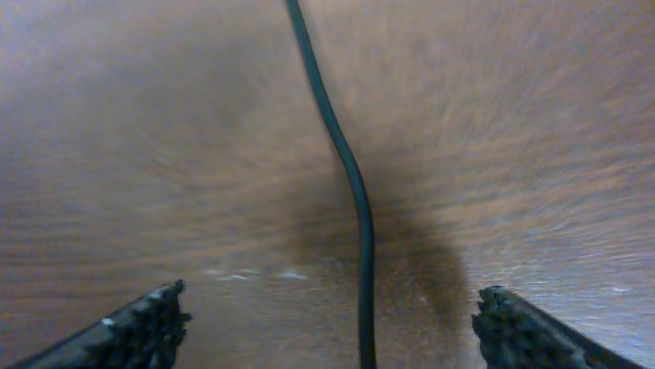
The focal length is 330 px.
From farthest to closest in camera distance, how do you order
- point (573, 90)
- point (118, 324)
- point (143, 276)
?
point (143, 276)
point (573, 90)
point (118, 324)

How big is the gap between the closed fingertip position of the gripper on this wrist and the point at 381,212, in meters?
0.04

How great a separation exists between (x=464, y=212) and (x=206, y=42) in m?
0.13

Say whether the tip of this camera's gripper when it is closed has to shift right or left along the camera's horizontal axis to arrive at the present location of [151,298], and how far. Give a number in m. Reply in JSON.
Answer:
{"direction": "left", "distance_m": 0.042}

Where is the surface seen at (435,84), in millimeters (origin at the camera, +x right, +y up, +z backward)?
(42, 38, -126)

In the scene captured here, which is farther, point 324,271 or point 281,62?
point 281,62

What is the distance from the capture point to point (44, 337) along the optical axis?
5.57 inches

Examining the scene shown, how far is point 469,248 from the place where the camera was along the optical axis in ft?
0.37

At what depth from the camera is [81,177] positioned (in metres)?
0.15

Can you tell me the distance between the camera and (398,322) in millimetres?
112

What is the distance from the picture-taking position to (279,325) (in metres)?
0.12

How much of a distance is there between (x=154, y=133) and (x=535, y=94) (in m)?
0.16

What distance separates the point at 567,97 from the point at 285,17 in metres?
0.12

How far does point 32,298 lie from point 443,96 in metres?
0.20

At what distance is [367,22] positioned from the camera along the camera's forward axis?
0.14 metres

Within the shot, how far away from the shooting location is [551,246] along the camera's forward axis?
107mm

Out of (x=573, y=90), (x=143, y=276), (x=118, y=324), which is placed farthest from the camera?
(x=143, y=276)

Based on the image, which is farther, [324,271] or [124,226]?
[124,226]

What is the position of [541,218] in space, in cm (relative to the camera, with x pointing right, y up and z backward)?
(7.2, -1.2, -10.9)

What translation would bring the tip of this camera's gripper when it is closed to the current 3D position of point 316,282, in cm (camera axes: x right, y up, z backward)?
(-0.3, -0.1, -2.6)

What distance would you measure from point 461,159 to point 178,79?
12.7 cm

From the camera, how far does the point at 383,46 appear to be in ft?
0.44

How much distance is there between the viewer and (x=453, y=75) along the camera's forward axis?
0.12 m

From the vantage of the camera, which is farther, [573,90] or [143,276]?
[143,276]

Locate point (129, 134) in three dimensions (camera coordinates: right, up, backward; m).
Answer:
(-0.090, 0.023, -0.153)

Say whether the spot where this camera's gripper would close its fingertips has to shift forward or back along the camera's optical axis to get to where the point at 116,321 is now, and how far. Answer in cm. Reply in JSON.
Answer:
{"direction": "back", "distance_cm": 2.5}

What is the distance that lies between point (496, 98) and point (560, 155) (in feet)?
0.09
